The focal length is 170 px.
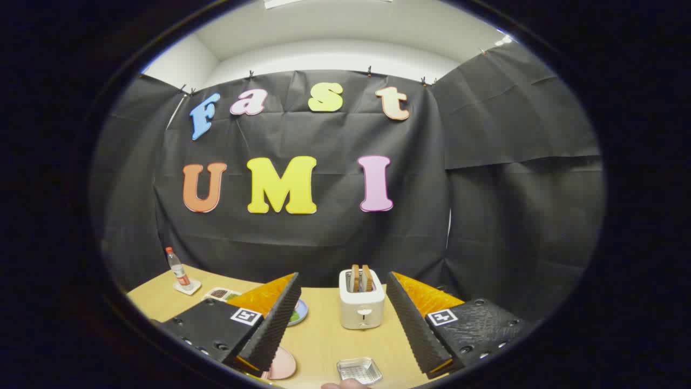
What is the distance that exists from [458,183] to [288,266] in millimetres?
982

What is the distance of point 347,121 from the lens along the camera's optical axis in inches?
34.69

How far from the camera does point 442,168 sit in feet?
2.82

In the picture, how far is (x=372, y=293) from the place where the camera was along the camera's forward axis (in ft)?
1.30

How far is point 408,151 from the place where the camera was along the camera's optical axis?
876mm

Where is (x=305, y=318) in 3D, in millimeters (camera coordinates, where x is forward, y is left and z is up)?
(428, 148, -458)

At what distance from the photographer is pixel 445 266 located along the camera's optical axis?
0.79 metres

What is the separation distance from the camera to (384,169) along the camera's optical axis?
0.86 meters

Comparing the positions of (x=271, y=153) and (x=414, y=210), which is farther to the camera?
(x=414, y=210)

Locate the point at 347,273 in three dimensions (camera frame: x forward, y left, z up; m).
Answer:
(0.530, 0.008, -0.287)

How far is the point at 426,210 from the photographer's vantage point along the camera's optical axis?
84.4 centimetres

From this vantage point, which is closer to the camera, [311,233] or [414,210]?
[311,233]

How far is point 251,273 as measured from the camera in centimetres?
69.3

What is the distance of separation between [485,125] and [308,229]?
1.07m

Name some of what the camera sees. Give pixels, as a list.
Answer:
- pink plate [283,367]

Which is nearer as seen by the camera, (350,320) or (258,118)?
(350,320)

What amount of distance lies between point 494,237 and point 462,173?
417 millimetres

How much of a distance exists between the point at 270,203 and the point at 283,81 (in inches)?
36.00
